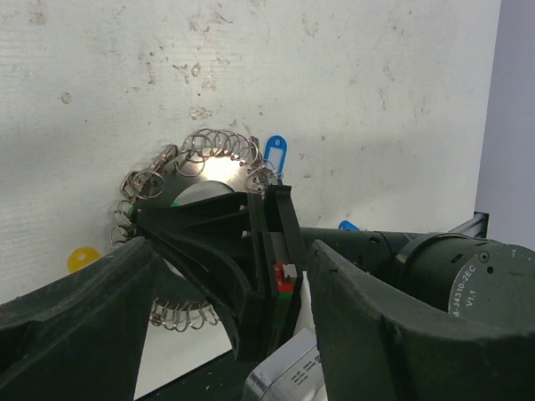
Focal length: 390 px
The blue-tagged key at (274, 155): still ahead of the fingertips after they advance 430 mm in the direction they face?
no

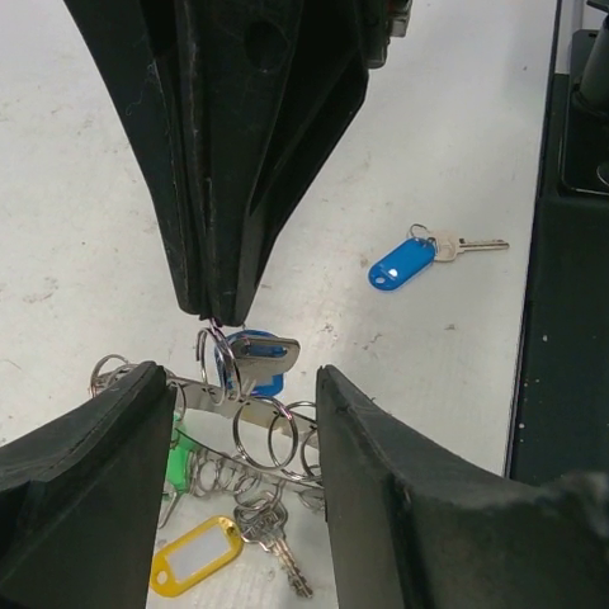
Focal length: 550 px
The blue tag at (409, 259): still ahead of the fingertips after they advance 70 mm in the direction they face?
yes

